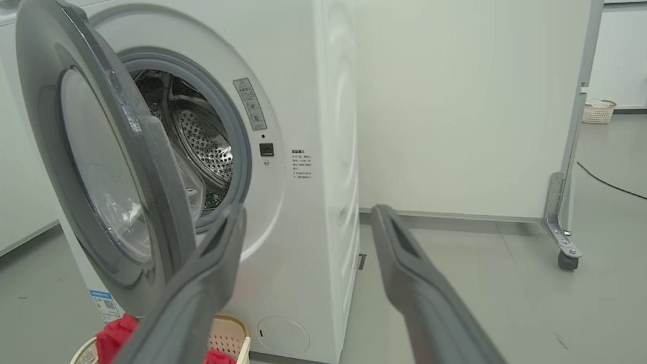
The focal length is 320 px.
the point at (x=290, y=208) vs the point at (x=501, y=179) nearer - the point at (x=290, y=208)
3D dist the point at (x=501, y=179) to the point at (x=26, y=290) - 157.3 centimeters
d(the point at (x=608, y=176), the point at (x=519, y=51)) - 115.5 centimeters
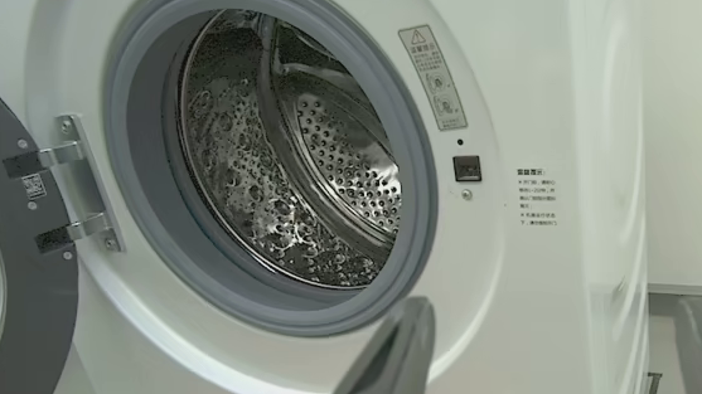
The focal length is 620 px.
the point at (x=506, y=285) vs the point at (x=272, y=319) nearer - the point at (x=506, y=285)
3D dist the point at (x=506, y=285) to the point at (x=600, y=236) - 10.0 centimeters
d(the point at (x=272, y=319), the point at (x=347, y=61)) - 27.2 centimeters
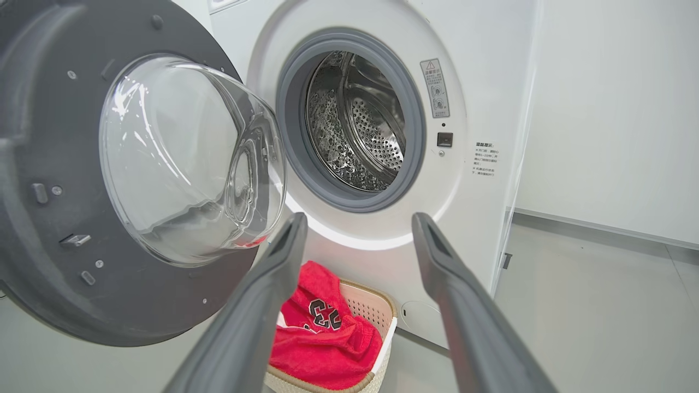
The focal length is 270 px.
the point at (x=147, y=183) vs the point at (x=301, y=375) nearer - the point at (x=147, y=183)
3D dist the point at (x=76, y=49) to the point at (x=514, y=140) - 47.4 centimeters
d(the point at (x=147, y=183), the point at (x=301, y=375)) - 43.3 centimeters
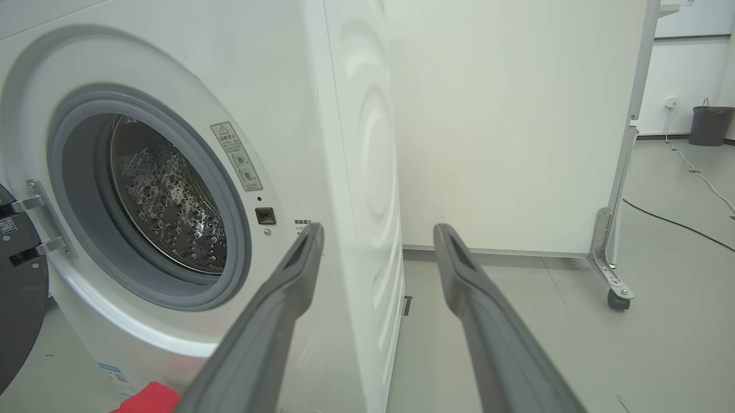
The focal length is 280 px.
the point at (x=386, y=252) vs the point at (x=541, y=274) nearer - the point at (x=386, y=252)
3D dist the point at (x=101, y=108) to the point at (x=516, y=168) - 89.0 centimeters
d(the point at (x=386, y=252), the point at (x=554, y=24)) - 66.2 centimeters
